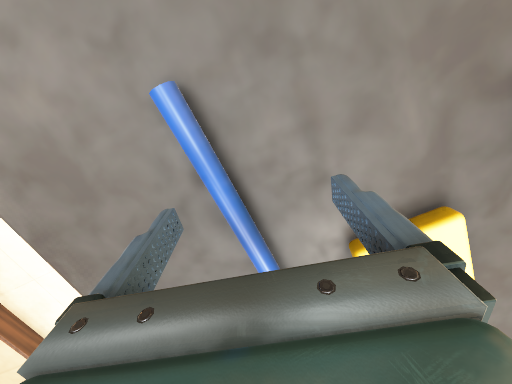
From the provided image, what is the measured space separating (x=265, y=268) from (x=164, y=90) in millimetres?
158

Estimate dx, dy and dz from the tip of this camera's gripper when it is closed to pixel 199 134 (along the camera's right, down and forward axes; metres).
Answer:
(-0.038, -0.050, -0.001)

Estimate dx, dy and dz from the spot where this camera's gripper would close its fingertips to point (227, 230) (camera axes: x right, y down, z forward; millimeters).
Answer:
(-24, 27, 45)

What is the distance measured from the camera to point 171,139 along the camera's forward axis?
0.551 ft

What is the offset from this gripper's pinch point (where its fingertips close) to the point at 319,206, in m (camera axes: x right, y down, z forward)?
(0.058, 0.004, 0.035)

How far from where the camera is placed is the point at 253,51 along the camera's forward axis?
0.478ft

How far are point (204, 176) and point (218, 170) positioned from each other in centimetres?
1.1

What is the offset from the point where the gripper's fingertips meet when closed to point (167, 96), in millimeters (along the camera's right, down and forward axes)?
(-56, -71, -14)

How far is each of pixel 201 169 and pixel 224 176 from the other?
0.018 meters

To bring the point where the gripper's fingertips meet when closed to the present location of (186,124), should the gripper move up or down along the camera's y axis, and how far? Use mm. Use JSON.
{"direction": "up", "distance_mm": 55}

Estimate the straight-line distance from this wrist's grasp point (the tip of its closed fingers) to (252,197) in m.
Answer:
0.033

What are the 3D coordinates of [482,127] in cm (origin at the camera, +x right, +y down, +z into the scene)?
(17.2, -4.9, 16.2)

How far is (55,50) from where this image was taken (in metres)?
0.147

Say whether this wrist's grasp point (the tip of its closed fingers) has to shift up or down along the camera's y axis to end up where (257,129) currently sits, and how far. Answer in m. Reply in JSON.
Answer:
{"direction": "up", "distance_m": 0.057}

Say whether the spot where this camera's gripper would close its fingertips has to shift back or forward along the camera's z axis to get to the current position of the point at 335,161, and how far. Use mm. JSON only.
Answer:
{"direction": "forward", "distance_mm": 20}

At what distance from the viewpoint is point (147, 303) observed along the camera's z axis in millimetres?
63

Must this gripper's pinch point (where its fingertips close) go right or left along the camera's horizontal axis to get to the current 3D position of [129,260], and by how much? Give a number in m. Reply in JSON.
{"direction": "left", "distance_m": 0.061}

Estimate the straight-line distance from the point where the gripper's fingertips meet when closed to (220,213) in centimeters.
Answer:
5.0

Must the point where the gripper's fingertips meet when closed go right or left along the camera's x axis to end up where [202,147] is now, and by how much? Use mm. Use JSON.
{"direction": "left", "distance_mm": 36}

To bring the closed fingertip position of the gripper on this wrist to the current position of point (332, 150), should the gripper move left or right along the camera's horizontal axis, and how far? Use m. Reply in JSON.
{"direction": "right", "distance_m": 0.063}
